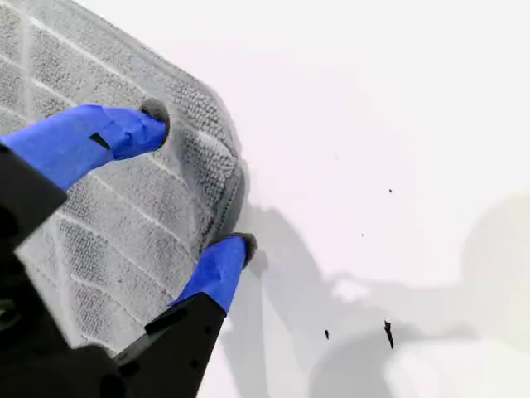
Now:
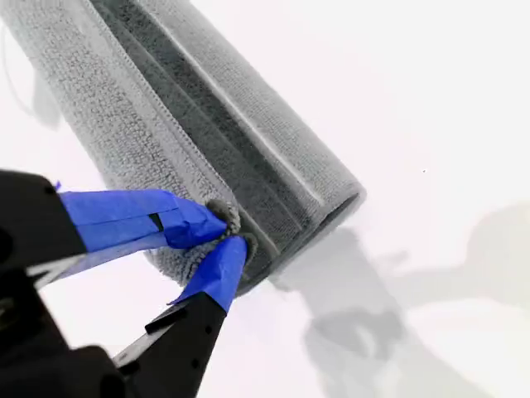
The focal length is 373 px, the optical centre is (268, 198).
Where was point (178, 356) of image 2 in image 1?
on the gripper
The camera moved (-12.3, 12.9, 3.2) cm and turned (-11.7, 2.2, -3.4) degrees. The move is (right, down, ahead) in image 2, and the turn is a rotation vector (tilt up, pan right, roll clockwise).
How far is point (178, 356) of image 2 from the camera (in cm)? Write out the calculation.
Match in image 1: it moves with the camera, so can't triangulate
Depth by eye ≈ 8.8 cm
